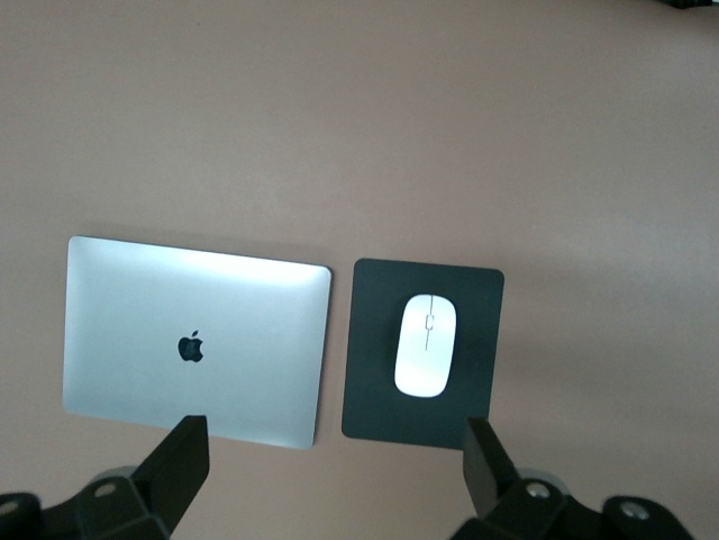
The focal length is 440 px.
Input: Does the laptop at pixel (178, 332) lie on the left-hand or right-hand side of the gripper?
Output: left
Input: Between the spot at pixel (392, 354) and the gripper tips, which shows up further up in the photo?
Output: the spot at pixel (392, 354)
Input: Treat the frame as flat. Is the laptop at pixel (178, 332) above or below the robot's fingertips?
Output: above
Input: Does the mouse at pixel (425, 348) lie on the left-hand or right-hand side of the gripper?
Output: right
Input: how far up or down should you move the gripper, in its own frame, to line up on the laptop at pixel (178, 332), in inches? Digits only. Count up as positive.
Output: -1.3
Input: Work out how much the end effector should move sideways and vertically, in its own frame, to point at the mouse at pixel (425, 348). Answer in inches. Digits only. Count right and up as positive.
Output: 3.0, -1.7
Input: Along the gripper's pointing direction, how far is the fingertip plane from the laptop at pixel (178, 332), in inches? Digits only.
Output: 12.9
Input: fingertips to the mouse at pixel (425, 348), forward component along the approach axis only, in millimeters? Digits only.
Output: 298
